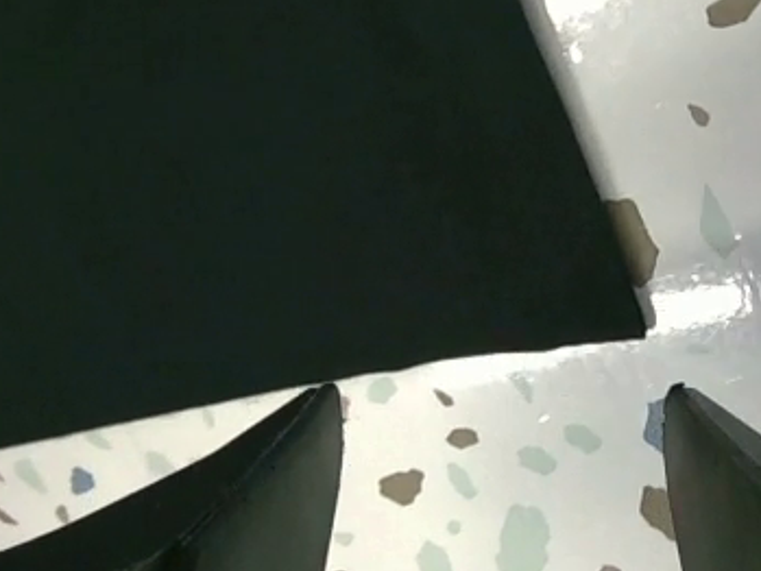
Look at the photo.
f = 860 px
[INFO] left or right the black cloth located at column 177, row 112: left
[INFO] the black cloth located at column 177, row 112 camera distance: 241 millimeters
